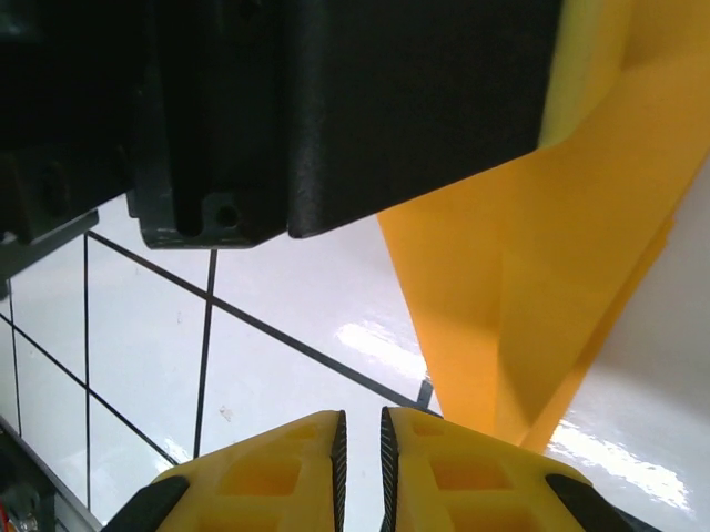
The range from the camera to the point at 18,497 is 33.0 cm.
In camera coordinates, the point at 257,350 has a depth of 17.4 cm.
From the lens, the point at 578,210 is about 10.4 cm away.
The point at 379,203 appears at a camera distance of 5.7 cm.
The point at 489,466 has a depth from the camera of 6.9 cm.
